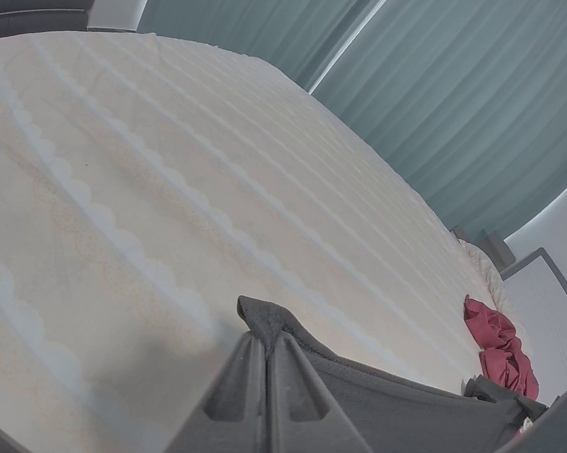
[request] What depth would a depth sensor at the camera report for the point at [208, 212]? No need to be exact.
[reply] 187 mm
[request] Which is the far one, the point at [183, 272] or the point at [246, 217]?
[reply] the point at [246, 217]
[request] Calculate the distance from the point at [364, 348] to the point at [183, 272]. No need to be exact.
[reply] 186 mm
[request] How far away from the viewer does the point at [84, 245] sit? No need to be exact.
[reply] 107 mm
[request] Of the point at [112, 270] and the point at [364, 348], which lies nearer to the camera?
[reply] the point at [112, 270]
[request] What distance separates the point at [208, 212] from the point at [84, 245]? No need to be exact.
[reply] 101 mm
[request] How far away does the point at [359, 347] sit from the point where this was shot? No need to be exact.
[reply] 201 mm
